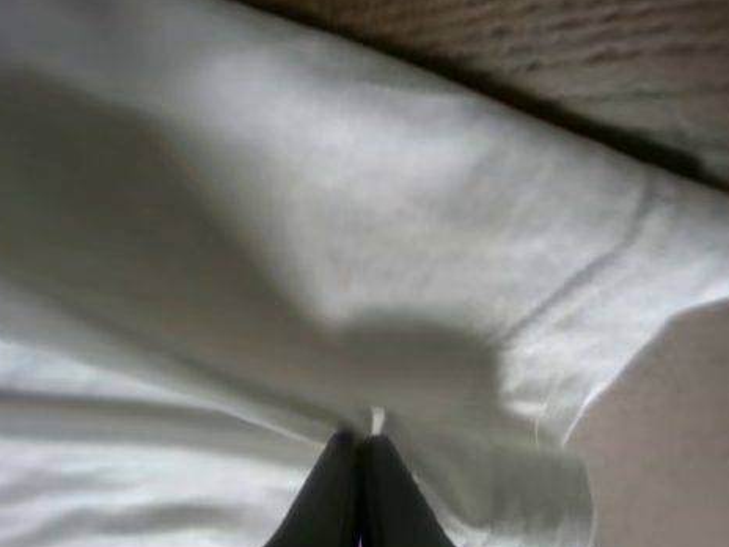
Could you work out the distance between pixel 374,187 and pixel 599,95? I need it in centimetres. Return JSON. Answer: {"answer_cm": 4.2}
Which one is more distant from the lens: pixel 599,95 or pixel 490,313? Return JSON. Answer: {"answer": "pixel 490,313"}
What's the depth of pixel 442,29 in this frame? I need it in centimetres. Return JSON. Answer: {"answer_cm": 7.5}
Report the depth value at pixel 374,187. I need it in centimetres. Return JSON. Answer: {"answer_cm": 10.0}
